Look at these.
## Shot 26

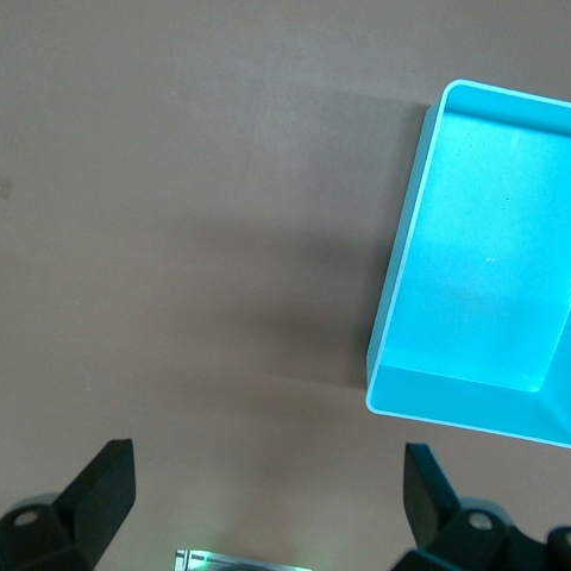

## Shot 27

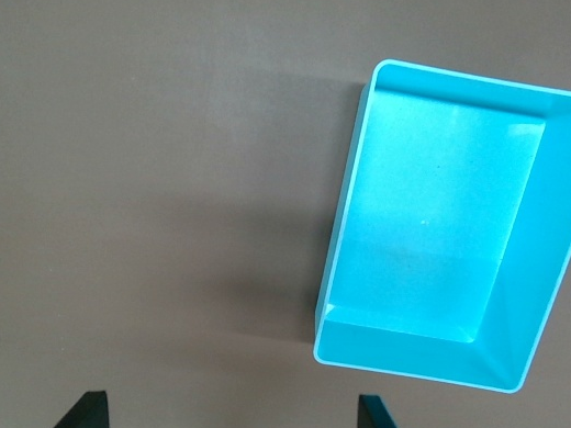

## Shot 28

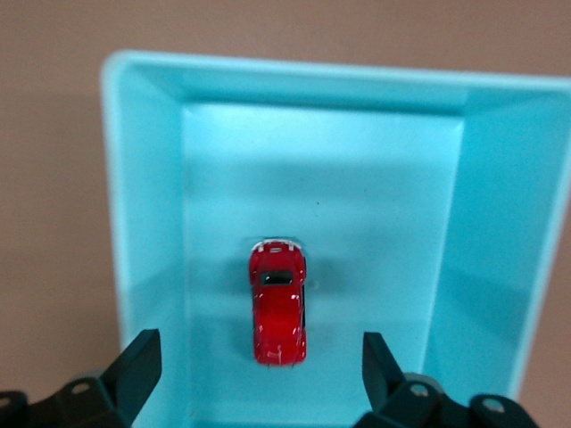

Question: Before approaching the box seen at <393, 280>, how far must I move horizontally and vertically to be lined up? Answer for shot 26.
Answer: Right by 10.1 cm; up by 3.3 cm.

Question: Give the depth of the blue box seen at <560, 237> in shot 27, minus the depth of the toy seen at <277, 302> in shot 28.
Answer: 19.4 cm.

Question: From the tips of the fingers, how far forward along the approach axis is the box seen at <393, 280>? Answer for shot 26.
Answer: 29.5 cm.

